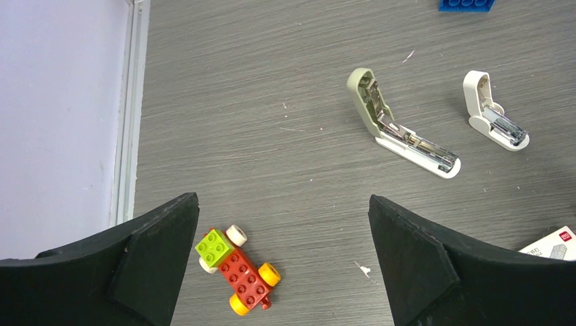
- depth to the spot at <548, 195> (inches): 13
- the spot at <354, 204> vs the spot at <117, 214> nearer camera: spot at <354, 204>
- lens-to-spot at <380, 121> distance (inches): 13
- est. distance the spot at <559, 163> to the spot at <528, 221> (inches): 3
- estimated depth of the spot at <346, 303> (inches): 13
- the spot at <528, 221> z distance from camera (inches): 13
